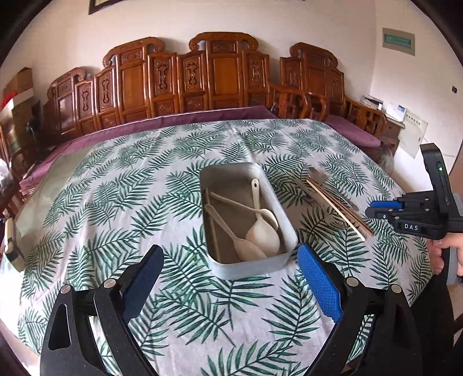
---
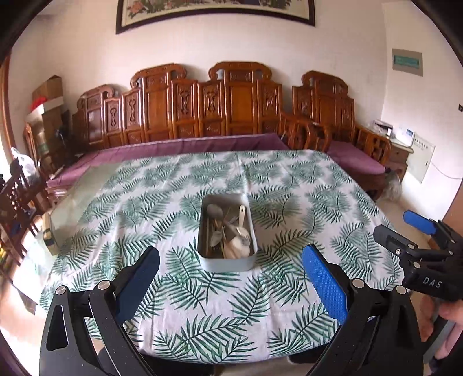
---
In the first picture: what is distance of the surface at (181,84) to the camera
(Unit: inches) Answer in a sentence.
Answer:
Looking through the camera, the surface at (181,84) is about 42.4 in away.
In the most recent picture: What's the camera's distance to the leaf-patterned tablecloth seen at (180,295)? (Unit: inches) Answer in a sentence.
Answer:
The leaf-patterned tablecloth seen at (180,295) appears at a camera distance of 12.2 in.
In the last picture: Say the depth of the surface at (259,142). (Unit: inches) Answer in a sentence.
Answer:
Measured from the camera, the surface at (259,142) is 49.3 in away.
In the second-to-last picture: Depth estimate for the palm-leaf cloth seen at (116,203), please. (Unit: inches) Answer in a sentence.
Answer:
The palm-leaf cloth seen at (116,203) is at a depth of 13.5 in.
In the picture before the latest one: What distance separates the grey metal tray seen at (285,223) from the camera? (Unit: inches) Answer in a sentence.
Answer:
The camera's distance to the grey metal tray seen at (285,223) comes out to 10.1 in.
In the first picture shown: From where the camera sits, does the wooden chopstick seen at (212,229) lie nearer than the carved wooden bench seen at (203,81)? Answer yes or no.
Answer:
yes
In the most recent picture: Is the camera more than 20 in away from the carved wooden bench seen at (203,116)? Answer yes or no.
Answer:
yes
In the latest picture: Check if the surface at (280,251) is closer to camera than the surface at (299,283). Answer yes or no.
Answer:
no
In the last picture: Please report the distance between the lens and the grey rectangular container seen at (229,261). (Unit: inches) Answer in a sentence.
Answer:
From where the picture was taken, the grey rectangular container seen at (229,261) is about 13.0 in away.
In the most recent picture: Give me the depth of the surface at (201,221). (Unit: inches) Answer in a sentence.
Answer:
The depth at the surface at (201,221) is 16.2 in.
